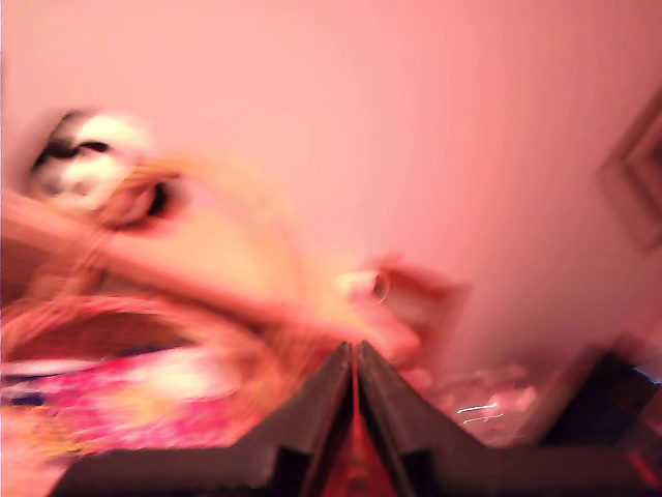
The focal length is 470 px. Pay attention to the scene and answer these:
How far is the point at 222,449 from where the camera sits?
0.058 meters

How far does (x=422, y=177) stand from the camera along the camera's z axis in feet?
3.527

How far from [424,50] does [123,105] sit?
0.561 meters

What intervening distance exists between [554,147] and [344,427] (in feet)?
4.386

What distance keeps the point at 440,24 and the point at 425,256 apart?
1.783 ft

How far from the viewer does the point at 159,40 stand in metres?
0.672

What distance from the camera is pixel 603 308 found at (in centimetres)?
187.4

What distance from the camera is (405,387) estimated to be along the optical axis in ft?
0.331

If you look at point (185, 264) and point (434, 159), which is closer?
point (185, 264)

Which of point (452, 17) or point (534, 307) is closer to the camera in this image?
point (452, 17)

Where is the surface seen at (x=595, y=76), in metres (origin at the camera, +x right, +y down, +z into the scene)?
(0.653, -0.471, 1.217)

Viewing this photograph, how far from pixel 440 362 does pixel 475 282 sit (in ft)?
0.995

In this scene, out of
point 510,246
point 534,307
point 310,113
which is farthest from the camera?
point 534,307

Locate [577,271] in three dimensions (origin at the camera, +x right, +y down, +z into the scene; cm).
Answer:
(82.4, 4.9, 165.1)

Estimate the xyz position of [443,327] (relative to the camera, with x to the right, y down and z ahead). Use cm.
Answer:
(29.2, 20.3, 135.9)

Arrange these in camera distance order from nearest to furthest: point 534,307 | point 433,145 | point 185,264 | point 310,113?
point 185,264, point 310,113, point 433,145, point 534,307

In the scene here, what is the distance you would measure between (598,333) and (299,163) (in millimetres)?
1668

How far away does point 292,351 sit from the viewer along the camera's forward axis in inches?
22.89

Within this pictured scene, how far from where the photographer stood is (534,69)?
1098mm

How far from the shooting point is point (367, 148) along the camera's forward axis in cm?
95.4

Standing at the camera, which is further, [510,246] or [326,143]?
[510,246]

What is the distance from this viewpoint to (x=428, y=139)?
3.380 feet

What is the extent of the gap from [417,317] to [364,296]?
12.68 inches
